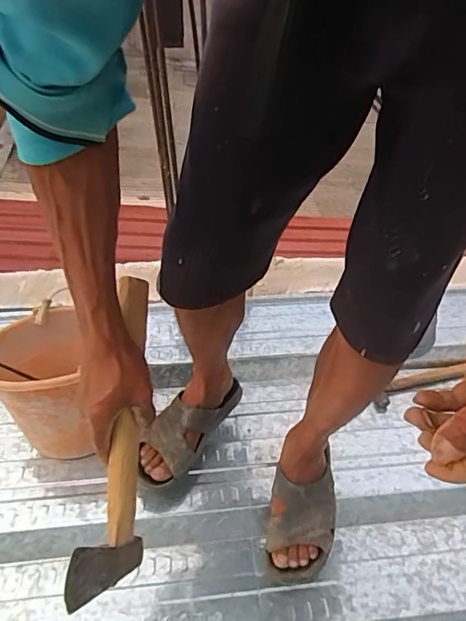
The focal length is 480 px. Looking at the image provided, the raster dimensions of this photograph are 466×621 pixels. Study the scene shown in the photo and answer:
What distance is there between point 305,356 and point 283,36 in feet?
2.354

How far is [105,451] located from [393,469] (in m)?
0.564

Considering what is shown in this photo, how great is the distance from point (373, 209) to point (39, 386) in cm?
55.7

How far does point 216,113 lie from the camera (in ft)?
1.451

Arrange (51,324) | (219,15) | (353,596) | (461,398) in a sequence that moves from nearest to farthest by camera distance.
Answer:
(461,398), (219,15), (353,596), (51,324)

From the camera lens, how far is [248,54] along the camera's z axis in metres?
0.417

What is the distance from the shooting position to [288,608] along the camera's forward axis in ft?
2.416

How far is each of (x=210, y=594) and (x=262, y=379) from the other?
0.442 metres

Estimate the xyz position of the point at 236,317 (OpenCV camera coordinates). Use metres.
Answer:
(0.005, 0.011, 0.652)

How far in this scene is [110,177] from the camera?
43.8 centimetres

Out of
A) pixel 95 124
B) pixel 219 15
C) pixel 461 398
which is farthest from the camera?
pixel 219 15

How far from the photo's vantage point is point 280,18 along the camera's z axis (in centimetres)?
40.0

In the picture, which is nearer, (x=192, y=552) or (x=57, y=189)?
(x=57, y=189)

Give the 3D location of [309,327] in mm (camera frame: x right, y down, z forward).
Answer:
(178, 39, 1109)

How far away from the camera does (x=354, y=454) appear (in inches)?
34.55

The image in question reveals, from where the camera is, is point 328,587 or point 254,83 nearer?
point 254,83

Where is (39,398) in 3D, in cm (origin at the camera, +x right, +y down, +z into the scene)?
(-30.3, 13.9, 74.4)

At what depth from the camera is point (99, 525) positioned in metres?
0.774

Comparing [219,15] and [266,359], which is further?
[266,359]

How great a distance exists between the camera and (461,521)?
838mm

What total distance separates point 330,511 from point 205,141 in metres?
0.616

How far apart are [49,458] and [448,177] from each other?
783 mm

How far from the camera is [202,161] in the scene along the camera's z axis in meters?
0.459
